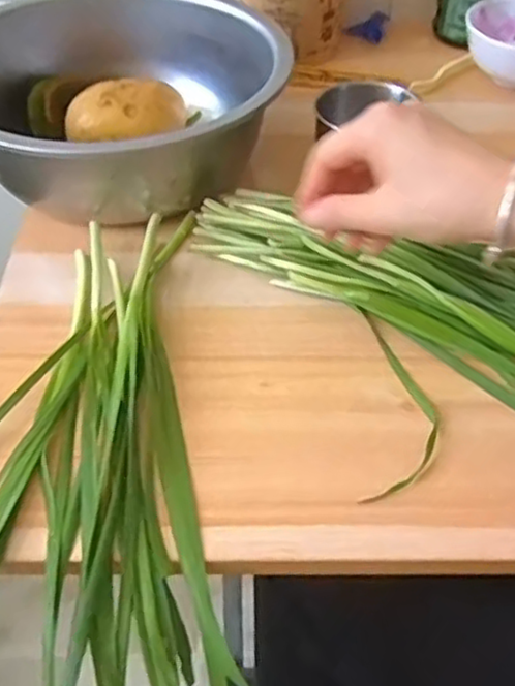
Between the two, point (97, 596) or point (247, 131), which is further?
point (247, 131)

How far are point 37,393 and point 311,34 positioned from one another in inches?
17.33

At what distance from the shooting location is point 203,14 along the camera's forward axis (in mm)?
599

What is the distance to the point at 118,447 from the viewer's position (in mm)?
383

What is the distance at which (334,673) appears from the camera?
1.464 feet

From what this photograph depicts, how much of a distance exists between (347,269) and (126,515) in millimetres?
205

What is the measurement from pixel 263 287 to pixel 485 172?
0.182m

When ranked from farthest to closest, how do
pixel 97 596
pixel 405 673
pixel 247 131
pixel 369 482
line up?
pixel 247 131, pixel 405 673, pixel 369 482, pixel 97 596

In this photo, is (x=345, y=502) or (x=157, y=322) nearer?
(x=345, y=502)

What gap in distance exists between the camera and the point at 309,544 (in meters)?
0.352

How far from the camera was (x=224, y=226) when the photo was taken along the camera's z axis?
49.5cm

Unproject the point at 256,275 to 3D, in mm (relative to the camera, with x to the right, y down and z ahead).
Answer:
(0, -45, 479)

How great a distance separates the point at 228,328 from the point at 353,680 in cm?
22.8

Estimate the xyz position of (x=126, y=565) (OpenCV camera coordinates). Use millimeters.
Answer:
(-62, 105, 342)

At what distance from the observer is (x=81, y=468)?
376mm

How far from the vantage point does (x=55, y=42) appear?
59.0 cm

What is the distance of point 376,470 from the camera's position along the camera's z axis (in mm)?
380

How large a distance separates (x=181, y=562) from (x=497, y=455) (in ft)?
0.586

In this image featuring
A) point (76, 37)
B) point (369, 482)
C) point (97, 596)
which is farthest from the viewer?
point (76, 37)

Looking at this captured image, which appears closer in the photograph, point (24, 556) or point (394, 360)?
point (24, 556)

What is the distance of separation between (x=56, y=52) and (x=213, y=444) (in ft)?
1.258

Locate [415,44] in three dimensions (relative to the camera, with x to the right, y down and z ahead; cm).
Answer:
(16.3, -30.8, 75.3)

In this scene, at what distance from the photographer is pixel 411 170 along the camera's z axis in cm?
33.9
